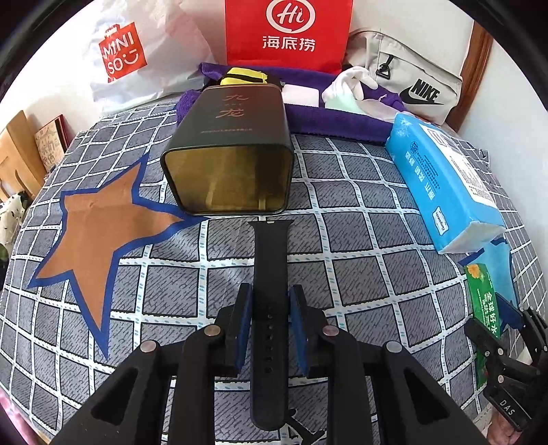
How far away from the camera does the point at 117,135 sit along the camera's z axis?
0.729 ft

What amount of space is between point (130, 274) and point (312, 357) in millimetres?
126

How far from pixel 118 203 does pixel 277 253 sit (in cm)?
14.9

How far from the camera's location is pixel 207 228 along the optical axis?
14.7 centimetres

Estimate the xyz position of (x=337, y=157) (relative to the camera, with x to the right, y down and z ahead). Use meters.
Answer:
(0.070, -0.084, 0.201)

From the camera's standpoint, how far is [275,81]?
9.59 inches

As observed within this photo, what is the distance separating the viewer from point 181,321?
109 millimetres

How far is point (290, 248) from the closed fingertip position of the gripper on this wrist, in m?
0.033

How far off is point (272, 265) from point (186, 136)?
9.7 centimetres

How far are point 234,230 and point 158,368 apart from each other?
0.105 meters

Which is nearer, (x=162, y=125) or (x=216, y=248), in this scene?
(x=216, y=248)

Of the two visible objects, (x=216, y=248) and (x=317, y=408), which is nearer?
(x=317, y=408)

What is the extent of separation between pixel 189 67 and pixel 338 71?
0.283 m

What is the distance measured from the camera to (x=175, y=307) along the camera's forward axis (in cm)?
11.3

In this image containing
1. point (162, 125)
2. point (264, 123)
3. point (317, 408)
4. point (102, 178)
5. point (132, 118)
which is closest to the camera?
point (317, 408)

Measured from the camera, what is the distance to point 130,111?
0.827ft

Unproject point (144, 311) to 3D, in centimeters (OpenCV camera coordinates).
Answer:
(-7.9, 4.6, 10.9)

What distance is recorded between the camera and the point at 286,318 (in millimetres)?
113

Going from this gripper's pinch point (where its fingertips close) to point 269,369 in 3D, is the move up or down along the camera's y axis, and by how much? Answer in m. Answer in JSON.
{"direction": "down", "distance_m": 0.036}

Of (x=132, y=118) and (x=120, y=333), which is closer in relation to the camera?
(x=120, y=333)

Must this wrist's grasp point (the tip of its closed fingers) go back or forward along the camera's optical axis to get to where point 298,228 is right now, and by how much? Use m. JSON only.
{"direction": "forward", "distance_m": 0.020}

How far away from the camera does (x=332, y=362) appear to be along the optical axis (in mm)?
60

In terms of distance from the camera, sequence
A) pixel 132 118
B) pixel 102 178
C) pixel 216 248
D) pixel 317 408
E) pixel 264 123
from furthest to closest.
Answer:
pixel 132 118
pixel 102 178
pixel 216 248
pixel 264 123
pixel 317 408

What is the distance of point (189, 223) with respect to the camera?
14.9cm

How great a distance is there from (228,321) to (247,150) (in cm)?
8.7

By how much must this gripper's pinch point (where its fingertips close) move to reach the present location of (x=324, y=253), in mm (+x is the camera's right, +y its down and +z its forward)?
(38, -24, 11)

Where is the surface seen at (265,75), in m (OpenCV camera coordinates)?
(-0.007, -0.239, 0.243)
